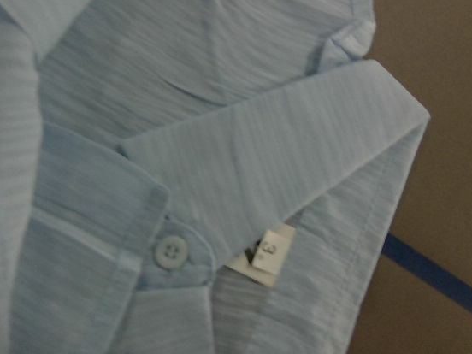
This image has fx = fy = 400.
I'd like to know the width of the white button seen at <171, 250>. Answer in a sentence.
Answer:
Side to side, the width of the white button seen at <171, 250> is about 1.2 cm.
